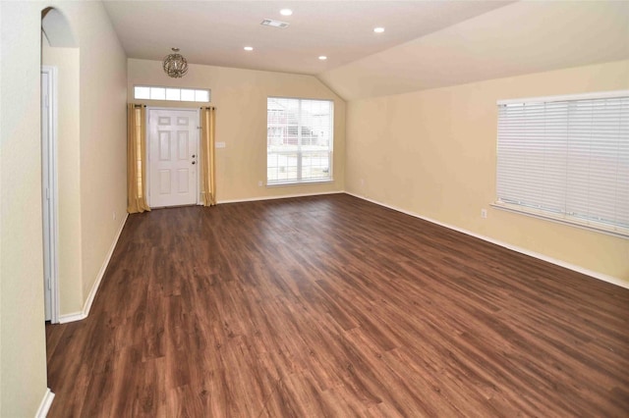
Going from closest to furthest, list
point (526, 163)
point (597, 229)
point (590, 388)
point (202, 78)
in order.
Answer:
1. point (590, 388)
2. point (597, 229)
3. point (526, 163)
4. point (202, 78)

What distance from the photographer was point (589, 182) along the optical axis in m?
4.16

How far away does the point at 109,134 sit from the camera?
4547 millimetres

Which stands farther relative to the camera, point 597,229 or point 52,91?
point 597,229

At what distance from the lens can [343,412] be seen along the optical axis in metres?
2.03

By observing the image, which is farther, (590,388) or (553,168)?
(553,168)

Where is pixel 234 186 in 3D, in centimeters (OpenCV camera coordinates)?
(-170, -47, 808)

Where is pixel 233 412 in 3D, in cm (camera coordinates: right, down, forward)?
(-43, 108, 202)

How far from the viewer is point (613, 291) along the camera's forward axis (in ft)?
12.1

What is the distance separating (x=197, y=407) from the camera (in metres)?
2.05

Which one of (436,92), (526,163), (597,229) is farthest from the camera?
(436,92)

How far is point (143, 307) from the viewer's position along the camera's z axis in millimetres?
3254

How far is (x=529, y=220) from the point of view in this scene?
4.80 m

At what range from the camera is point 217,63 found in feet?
23.7

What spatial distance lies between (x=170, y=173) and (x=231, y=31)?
342cm

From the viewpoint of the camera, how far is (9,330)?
1576 mm

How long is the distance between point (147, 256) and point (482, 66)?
192 inches

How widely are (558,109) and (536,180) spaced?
865 mm

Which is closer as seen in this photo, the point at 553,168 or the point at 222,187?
the point at 553,168

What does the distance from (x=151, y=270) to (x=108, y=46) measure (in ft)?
8.63

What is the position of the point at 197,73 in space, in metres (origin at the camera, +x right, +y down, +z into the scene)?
(-2.29, -2.65, 7.42)

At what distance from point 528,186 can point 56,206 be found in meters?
5.05

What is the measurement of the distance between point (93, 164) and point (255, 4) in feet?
7.39
